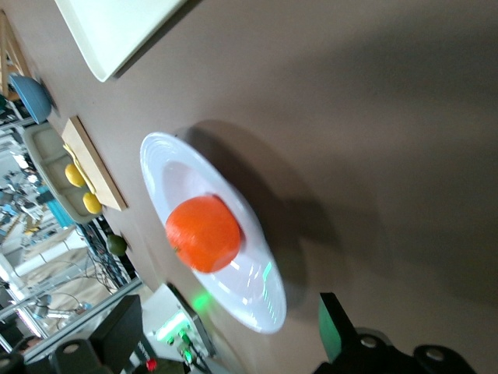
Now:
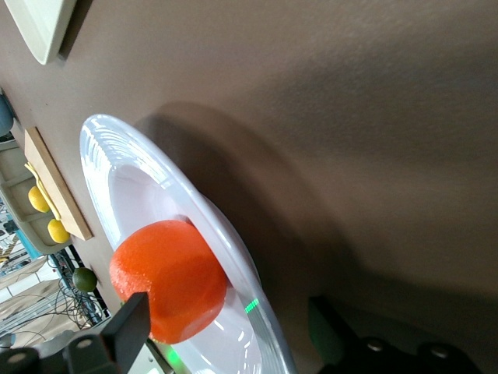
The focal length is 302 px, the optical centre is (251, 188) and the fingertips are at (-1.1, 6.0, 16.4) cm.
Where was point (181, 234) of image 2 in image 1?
[211, 204]
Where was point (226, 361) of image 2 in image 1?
[240, 288]
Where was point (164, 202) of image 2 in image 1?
[196, 183]
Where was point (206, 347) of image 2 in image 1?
[226, 279]
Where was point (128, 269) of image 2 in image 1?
[180, 225]
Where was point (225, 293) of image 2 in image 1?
[240, 243]
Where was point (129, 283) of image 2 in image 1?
[180, 234]
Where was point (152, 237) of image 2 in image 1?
[193, 206]
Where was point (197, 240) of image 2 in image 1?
[222, 208]
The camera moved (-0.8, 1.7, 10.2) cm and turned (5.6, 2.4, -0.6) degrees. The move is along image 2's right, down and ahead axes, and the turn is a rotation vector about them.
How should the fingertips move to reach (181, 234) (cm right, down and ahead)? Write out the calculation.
Same point in image 1: (211, 204)
Lens distortion: small, but the parallax is too slight for a reliable depth
Depth by eye ~ 17.7 cm
Right of the camera = (x - centre x) * depth / focal length = (181 - 251) * 17.7 / 302 = -4.1 cm
Down from the camera = (y - centre y) * depth / focal length = (234 - 188) * 17.7 / 302 = 2.7 cm
Offset = (right, down, depth) - fingertips = (-4.1, 2.7, 17.7) - (-1.1, 6.0, 16.4) = (-3.0, -3.3, 1.3) cm
Would the fingertips close on that exact spot? no
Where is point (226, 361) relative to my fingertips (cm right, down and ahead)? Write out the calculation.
Same point in image 1: (240, 288)
Lens distortion: small
Corrected for the turn = (240, 288) rotated by (-5.6, -2.4, 0.6) degrees = (225, 322)
Disparity in y = 322 - 361 = -39 px
Pixels from centre = 322 - 188 = 134 px
Depth = (focal length * move down - pixels from centre * move ahead) / disparity = (302 * 1.7 - 134 * 10.2) / (-39) = (513.4 - 1366.8) / (-39) = -853.4 / (-39) = 21.9 cm
Right of the camera ~ -1.8 cm
Down from the camera ~ 12.7 cm
Offset = (right, down, depth) - fingertips = (-1.8, 12.7, 21.9) - (-1.1, 6.0, 16.4) = (-0.7, 6.7, 5.5) cm
Would the fingertips close on that exact spot? no
